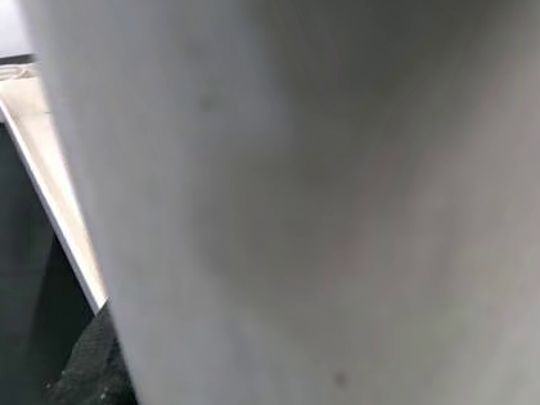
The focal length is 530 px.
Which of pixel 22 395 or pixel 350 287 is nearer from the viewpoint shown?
pixel 350 287

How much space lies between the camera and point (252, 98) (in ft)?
0.160

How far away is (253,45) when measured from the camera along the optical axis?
0.154ft

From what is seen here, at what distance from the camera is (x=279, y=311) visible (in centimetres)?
5.7

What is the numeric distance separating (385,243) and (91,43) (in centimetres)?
3.6

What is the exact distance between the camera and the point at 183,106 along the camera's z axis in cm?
5.1

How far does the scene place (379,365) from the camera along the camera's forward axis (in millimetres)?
59

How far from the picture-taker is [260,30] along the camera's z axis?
4.6cm

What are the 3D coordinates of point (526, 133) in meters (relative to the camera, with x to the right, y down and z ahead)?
(0.025, -0.007, 0.049)

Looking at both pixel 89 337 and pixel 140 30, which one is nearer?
pixel 140 30

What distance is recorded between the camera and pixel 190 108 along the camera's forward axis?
0.166 ft

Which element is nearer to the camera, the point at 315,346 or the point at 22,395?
the point at 315,346

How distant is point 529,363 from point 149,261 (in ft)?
0.152

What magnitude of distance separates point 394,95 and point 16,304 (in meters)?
0.301

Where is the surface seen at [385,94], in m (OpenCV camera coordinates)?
(0.011, -0.010, 0.047)

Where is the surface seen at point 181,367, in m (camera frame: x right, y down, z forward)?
(-0.011, 0.020, 0.064)

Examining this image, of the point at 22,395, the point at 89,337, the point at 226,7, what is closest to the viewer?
the point at 226,7

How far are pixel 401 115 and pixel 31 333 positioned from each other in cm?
27.8

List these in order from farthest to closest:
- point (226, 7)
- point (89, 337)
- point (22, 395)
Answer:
1. point (22, 395)
2. point (89, 337)
3. point (226, 7)

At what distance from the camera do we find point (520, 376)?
0.206 ft

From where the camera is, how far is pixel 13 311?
0.959ft

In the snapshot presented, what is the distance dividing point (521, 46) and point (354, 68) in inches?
0.59
